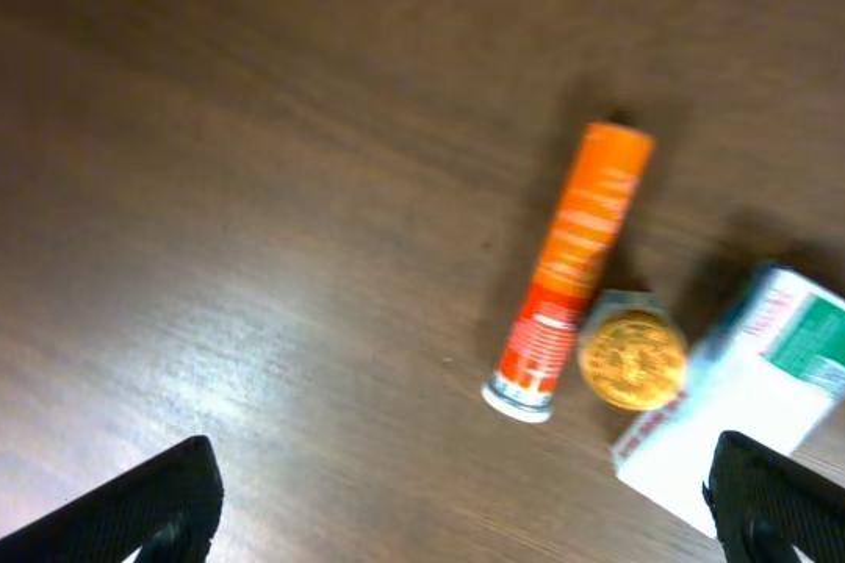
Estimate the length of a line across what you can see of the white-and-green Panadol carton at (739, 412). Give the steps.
Real size ≈ 12.1 cm
Opposite edges: (661, 506), (836, 296)
Size in the image = √((836 - 661)² + (506 - 296)²) = 273 px
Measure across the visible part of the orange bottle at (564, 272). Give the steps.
Real size ≈ 13.6 cm
Opposite edges: (511, 414), (621, 125)
Size in the image = √((621 - 511)² + (414 - 125)²) = 309 px
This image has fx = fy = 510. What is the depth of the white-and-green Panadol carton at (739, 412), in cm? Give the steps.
Distance = focal length · real size / size in the image = 510 · 12.1 / 273 = 22.6 cm
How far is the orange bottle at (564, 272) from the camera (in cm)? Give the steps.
Distance = focal length · real size / size in the image = 510 · 13.6 / 309 = 22.4 cm
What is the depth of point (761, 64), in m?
0.216
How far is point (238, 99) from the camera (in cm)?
27.2
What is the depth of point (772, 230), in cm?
22.8
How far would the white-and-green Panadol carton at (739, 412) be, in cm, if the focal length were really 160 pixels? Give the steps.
Distance = focal length · real size / size in the image = 160 · 12.1 / 273 = 7.1 cm
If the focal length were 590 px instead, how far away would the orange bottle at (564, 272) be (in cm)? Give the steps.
Distance = focal length · real size / size in the image = 590 · 13.6 / 309 = 26.0 cm
